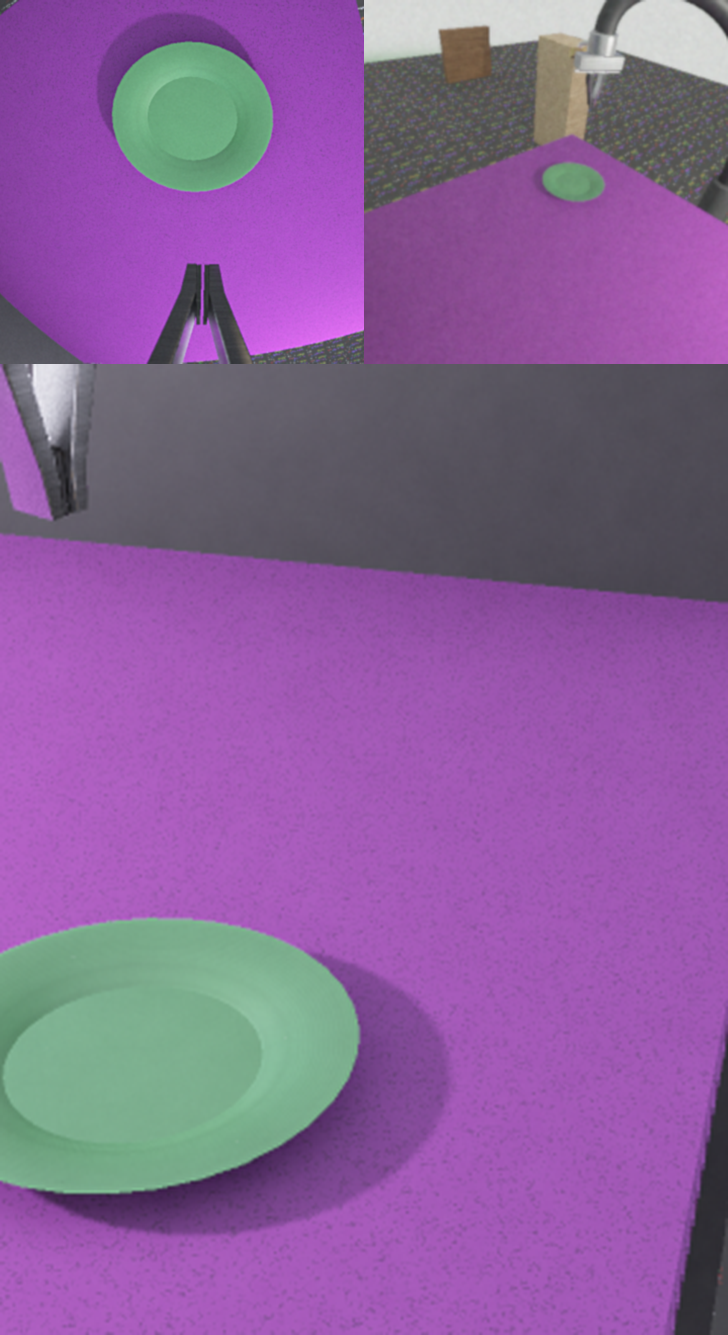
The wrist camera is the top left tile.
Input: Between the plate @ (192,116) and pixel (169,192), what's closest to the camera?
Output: The plate @ (192,116)
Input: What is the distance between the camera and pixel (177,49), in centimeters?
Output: 30 cm
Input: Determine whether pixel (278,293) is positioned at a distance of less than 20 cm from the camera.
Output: No
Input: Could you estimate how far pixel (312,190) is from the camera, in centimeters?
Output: 39 cm
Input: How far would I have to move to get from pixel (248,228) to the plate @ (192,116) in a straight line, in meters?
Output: 0.19 m
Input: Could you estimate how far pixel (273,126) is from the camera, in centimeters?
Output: 35 cm
